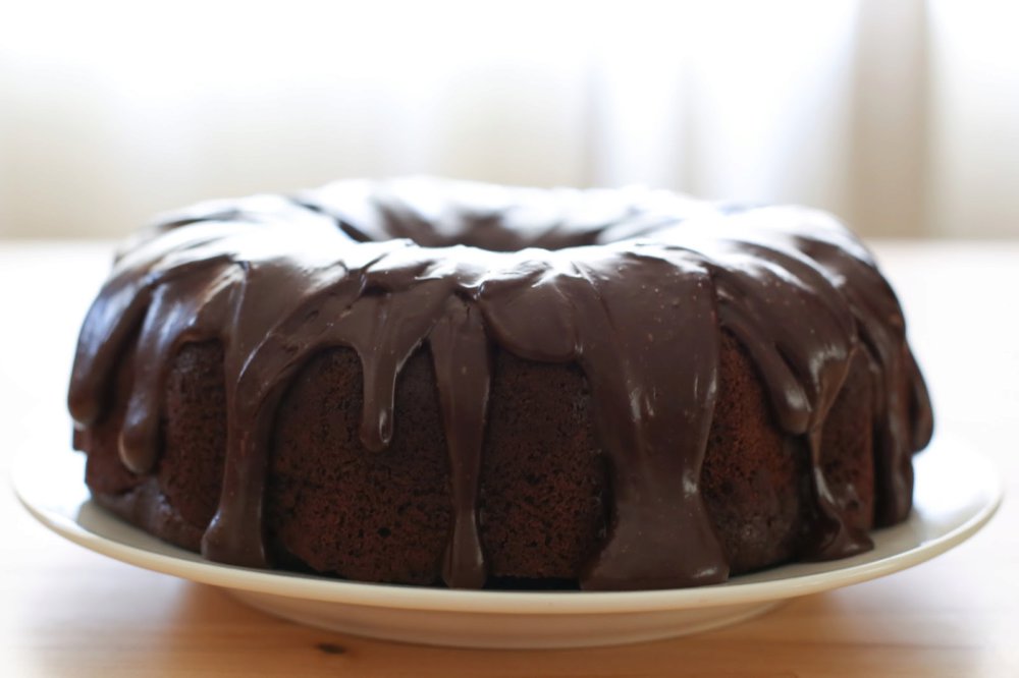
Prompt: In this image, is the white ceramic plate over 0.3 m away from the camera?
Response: Yes.

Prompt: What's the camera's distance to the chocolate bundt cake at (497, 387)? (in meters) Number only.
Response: 0.604

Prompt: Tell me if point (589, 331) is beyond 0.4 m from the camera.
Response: Yes.

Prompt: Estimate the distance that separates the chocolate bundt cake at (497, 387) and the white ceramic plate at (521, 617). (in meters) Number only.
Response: 0.067

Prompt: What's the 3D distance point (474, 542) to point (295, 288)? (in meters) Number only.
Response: 0.094

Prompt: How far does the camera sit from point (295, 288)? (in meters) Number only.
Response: 0.623

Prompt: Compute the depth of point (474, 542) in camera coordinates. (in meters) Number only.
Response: 0.601

